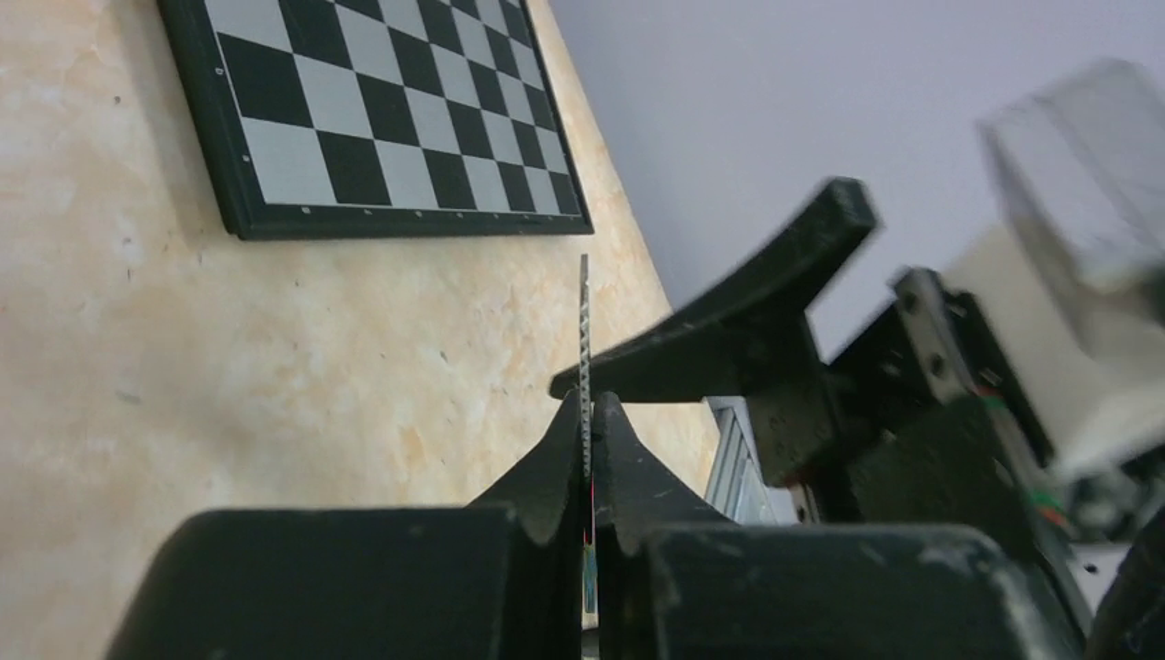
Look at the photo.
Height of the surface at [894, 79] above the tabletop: 28.2 centimeters
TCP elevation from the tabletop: 15.6 centimeters
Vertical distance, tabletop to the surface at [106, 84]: 0.0 centimeters
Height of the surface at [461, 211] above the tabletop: 2.1 centimeters
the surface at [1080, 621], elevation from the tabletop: 24.4 centimeters
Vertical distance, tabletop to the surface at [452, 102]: 2.1 centimeters
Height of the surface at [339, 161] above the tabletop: 2.1 centimeters
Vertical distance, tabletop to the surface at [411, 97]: 2.1 centimeters
